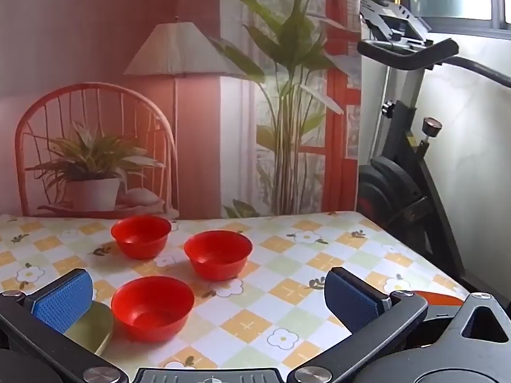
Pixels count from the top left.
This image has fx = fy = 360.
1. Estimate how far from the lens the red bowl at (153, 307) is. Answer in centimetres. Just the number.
52.6
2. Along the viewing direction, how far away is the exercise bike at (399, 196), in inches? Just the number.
35.9
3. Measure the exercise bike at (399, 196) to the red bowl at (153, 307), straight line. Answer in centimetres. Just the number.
74.8
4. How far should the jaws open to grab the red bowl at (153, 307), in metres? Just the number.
0.114
